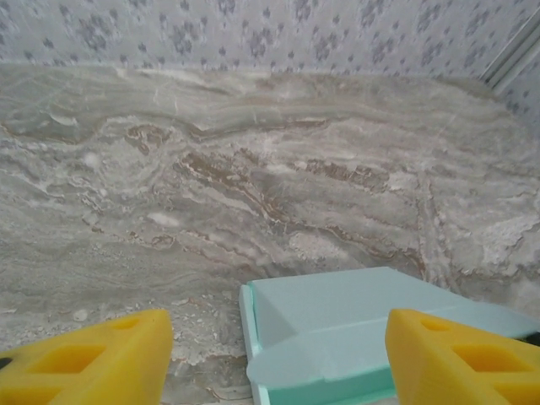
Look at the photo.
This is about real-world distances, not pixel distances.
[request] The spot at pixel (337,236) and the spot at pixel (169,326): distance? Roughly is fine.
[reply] 12 inches
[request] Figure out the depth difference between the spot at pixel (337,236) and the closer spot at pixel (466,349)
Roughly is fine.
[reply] 13 inches
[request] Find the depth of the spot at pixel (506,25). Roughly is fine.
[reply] 25 inches
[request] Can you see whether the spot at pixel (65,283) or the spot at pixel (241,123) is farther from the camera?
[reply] the spot at pixel (241,123)
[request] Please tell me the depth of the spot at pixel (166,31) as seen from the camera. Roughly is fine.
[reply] 18 inches
